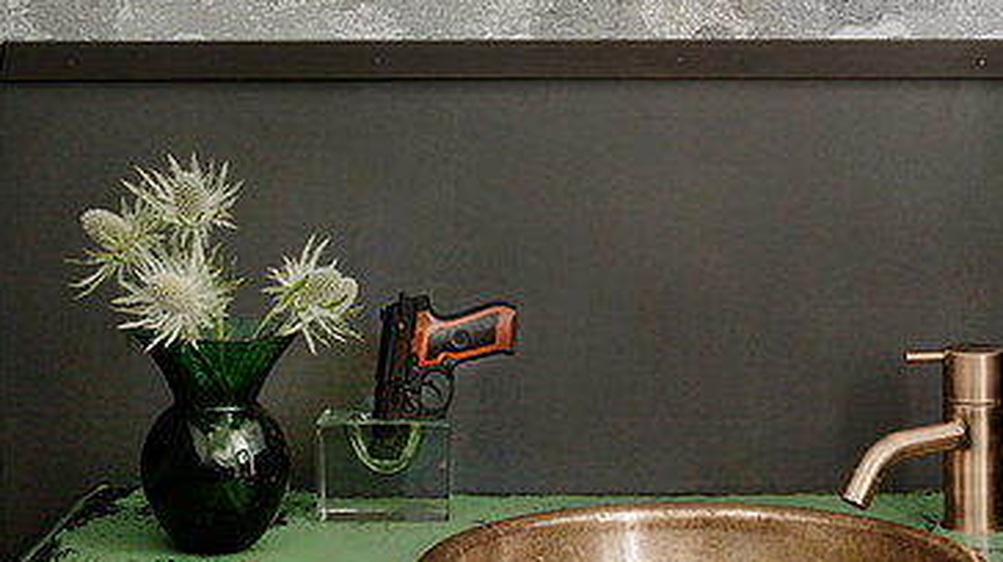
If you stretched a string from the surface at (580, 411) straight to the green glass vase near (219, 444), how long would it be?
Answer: 0.32 m
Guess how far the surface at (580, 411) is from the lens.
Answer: 2.04 m
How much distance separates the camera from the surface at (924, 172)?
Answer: 2.05 m
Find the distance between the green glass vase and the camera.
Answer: 1.82 m
